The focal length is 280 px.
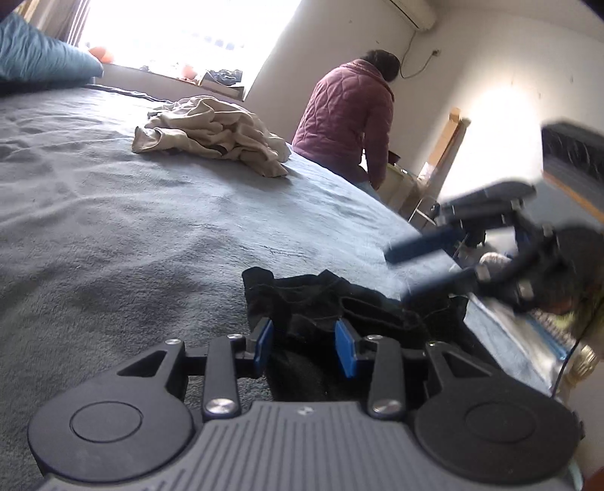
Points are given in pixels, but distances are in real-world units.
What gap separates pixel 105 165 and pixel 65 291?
0.261 metres

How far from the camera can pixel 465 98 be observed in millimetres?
1685

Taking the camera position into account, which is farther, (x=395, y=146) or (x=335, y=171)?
(x=395, y=146)

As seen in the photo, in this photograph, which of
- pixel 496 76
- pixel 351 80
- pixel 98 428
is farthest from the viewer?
pixel 496 76

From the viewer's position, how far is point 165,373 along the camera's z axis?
0.069m

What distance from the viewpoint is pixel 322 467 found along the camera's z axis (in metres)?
0.041

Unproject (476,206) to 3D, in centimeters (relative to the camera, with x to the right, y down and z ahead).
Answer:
(12.5, -3.8, 17.4)

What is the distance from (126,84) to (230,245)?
2.022 m

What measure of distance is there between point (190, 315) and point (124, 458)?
136mm

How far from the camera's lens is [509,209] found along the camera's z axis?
0.515 feet

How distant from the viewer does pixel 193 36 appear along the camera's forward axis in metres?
1.844

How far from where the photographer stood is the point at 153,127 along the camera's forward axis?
1.591ft

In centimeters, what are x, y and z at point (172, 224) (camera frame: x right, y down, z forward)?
(-12.6, -3.3, 24.9)

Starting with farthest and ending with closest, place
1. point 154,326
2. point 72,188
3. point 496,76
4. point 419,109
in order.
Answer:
point 419,109, point 496,76, point 72,188, point 154,326

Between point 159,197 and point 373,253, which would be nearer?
point 159,197

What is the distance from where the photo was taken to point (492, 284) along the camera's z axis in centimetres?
12.9

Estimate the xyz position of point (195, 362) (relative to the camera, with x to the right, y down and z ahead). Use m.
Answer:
(-0.038, 0.036, 0.090)

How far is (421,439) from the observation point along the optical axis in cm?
4.8

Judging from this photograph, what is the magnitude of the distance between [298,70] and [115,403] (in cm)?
237.8

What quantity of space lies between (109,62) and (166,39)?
30.22 inches

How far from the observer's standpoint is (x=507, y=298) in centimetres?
12.2

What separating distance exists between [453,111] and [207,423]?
2304 millimetres

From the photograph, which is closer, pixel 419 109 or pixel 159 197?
pixel 159 197
